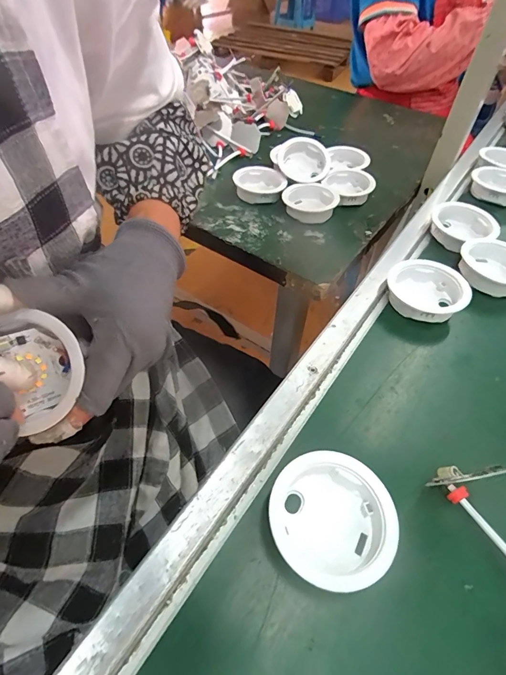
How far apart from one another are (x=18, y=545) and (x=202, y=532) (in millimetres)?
160

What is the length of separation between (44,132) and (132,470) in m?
0.269

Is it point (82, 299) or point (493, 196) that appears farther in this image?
point (493, 196)

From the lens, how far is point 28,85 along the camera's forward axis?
19.3 cm

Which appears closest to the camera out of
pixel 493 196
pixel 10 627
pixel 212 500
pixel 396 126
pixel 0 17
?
pixel 0 17

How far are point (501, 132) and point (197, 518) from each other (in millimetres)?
810

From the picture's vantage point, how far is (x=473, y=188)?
507 millimetres

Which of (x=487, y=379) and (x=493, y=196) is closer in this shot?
(x=487, y=379)

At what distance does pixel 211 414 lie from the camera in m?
0.427

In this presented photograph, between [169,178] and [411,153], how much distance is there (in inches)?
20.58

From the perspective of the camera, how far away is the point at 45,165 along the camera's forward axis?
21.1 centimetres

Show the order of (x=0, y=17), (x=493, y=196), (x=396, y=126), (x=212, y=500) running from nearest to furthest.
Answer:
(x=0, y=17), (x=212, y=500), (x=493, y=196), (x=396, y=126)

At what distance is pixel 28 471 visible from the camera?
272 mm

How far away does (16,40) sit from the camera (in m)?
0.180

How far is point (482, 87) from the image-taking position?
1.495ft

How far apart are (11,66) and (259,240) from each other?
1.009ft

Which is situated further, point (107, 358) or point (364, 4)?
point (364, 4)

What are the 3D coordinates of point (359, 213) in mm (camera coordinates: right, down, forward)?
(144, -167, 508)

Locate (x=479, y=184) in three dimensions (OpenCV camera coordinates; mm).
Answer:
(299, -202, 497)

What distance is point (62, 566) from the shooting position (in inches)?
11.27

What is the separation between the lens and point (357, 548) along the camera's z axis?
22.5 centimetres

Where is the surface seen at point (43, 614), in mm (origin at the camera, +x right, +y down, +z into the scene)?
(-166, 219, 298)

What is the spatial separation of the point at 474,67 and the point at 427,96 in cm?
61.7
